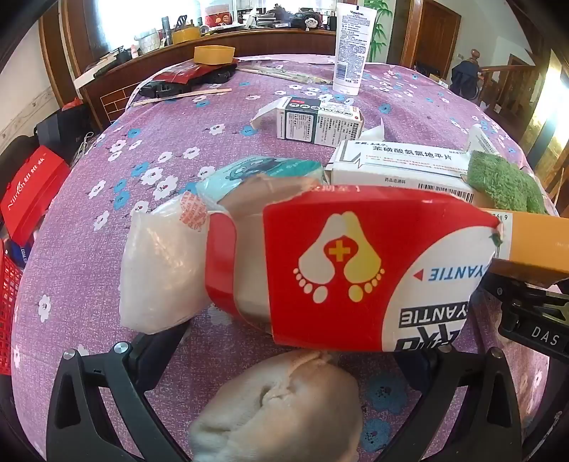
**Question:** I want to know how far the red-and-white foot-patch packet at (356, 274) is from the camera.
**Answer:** 5.7 cm.

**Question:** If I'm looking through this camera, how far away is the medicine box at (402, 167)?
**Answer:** 10.6 cm.

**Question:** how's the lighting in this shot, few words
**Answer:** Bright, daylit indoor scene

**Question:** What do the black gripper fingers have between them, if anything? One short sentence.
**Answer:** A crumpled pale plastic bag sits between the fingers, but it's unclear if they're gripping it.

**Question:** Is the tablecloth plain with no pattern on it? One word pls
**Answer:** No

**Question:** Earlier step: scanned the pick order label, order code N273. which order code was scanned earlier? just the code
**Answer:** N273

